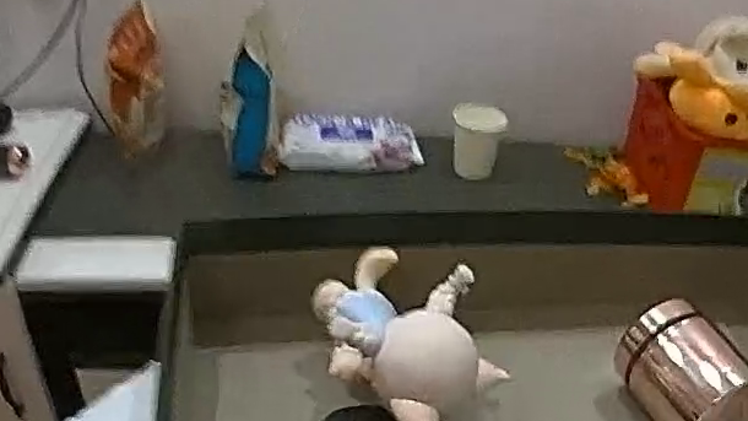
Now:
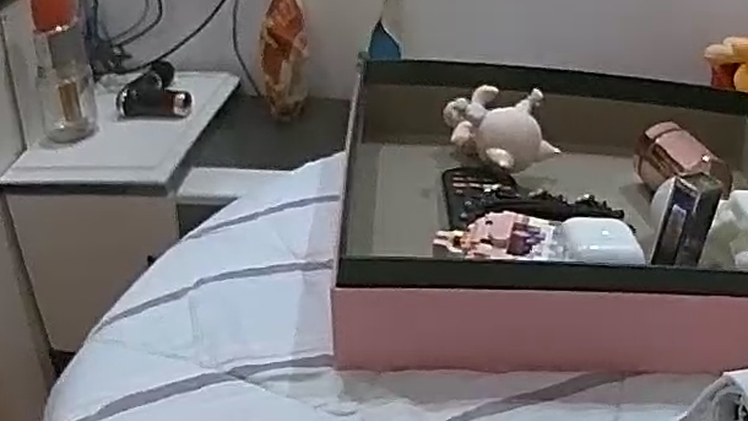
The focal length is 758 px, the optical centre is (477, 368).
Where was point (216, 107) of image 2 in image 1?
[58, 162]
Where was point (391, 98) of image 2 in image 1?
[233, 273]
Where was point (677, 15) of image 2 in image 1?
[598, 17]
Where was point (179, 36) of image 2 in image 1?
[16, 71]
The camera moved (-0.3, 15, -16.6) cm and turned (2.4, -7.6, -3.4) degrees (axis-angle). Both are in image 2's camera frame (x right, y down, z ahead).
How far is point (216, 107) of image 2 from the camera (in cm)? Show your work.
Match in image 1: (58, 162)
Lens distortion: too large to triangulate
Depth by eye ≈ 114.3 cm
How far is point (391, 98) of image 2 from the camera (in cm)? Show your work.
Match in image 1: (233, 273)
Lens distortion: too large to triangulate
Depth by eye ≈ 48.1 cm
